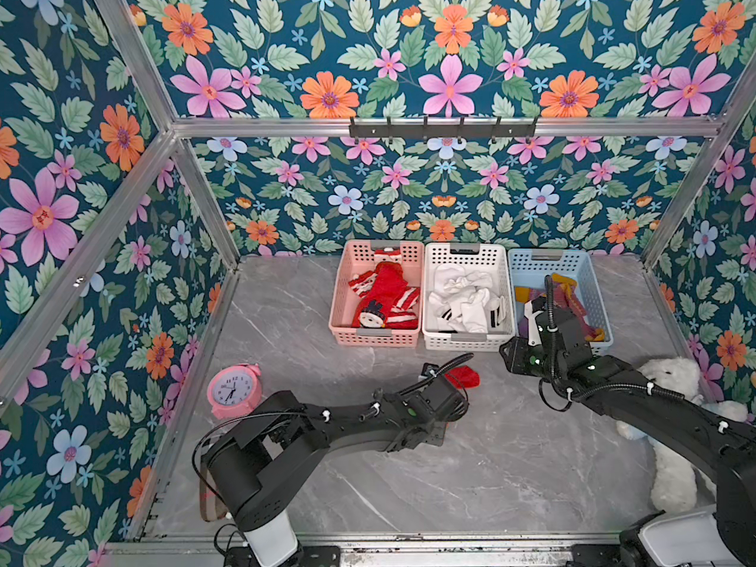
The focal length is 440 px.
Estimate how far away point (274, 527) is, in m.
0.560
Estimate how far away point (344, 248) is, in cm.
113.9
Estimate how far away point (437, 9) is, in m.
0.786
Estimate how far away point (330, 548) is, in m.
0.769
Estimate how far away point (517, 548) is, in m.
0.784
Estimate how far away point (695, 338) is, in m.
1.084
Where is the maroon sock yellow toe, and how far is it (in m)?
(564, 287), 1.072 m
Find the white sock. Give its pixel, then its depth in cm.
(464, 300), 105.1 cm
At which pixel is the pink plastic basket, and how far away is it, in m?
(377, 302), 1.060 m
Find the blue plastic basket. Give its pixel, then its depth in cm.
(577, 289), 115.1 cm
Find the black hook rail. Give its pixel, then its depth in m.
(499, 129), 0.919 m
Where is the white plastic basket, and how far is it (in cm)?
(467, 290), 108.9 cm
